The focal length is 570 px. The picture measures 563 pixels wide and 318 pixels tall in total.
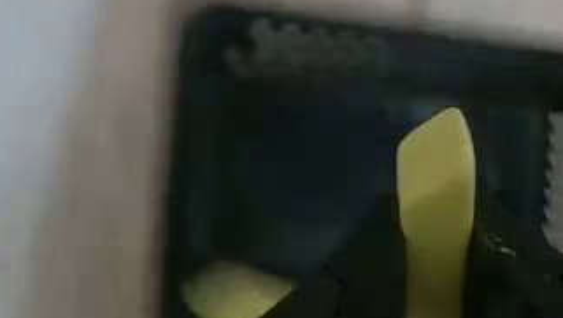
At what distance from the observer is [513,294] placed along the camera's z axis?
0.065 m

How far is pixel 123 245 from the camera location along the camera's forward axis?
0.167 m

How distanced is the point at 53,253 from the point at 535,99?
15.4cm

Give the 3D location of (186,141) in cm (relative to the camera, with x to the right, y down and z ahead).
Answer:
(-2.6, -0.5, 16.8)

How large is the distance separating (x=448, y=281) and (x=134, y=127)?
106 millimetres

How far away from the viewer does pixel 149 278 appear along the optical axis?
17.0cm

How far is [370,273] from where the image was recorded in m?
0.072

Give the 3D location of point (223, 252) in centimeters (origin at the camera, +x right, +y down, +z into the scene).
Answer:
(-1.6, 2.7, 17.4)

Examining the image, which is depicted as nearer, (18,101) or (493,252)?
(493,252)

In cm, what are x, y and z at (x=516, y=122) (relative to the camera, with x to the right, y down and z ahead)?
(8.7, -1.3, 20.0)

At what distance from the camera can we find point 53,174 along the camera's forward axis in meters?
0.160

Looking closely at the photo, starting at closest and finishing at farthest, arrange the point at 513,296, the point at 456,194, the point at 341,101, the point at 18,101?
the point at 513,296
the point at 456,194
the point at 18,101
the point at 341,101

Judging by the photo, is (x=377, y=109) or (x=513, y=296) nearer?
(x=513, y=296)

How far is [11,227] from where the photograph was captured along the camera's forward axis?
0.521 ft

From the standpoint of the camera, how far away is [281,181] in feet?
0.583

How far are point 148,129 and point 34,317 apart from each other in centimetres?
5.6

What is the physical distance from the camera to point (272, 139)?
0.175 metres

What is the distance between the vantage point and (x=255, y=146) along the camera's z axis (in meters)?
0.174

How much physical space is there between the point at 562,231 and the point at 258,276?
111 mm

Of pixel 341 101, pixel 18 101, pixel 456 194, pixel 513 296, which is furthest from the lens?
pixel 341 101

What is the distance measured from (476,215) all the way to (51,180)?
0.115 meters

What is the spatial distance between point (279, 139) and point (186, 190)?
0.031 meters

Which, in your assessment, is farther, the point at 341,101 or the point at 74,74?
the point at 341,101
